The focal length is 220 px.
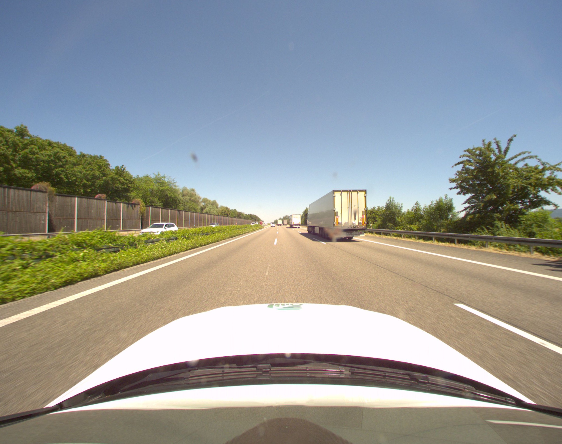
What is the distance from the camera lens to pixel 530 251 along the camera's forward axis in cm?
947

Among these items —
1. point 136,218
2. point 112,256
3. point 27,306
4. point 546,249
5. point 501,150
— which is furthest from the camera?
point 136,218

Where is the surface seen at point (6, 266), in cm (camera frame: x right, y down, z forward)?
(-668, 108, 534)

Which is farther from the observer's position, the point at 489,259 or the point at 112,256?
the point at 489,259

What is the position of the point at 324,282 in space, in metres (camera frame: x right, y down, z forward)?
(1.11, 1.53, 5.58)

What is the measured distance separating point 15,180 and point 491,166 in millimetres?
46027

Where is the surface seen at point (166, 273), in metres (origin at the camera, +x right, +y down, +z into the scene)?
(-3.57, 1.61, 6.84)

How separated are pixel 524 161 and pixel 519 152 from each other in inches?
37.1

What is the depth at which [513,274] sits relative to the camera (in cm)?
599

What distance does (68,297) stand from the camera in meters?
4.69

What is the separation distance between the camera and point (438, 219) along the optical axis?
17.9 metres

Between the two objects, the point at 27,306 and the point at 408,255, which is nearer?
the point at 27,306

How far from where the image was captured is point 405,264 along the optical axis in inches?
300

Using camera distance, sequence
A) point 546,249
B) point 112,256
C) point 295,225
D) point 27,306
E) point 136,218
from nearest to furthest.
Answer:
point 27,306, point 112,256, point 546,249, point 136,218, point 295,225

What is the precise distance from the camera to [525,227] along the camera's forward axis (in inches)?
516

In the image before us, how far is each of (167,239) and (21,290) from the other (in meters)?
8.34

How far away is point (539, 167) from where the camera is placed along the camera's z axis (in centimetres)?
1406

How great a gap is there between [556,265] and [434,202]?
1337 centimetres

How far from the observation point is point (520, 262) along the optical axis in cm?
771

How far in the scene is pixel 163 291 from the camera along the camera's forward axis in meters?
5.07

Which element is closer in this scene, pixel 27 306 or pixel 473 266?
pixel 27 306

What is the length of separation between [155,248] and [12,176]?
2570 cm

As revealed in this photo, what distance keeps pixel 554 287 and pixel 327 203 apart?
14.3 meters
